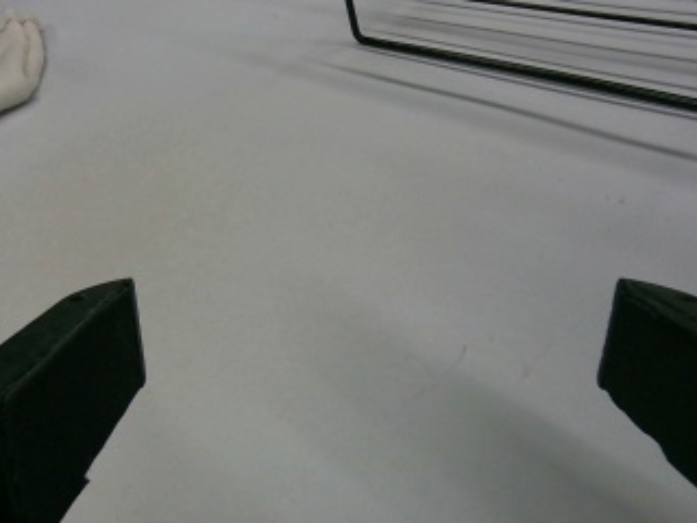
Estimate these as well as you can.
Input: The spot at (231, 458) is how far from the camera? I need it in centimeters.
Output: I'd estimate 14.2 cm.
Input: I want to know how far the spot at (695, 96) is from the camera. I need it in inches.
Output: The camera is 7.7 in from the spot at (695, 96).
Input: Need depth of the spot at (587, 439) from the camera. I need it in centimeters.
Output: Around 12.8 cm.
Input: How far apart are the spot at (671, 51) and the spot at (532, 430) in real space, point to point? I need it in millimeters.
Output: The distance is about 186 mm.
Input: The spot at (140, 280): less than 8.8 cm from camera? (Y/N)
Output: N
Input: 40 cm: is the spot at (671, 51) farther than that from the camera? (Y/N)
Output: N
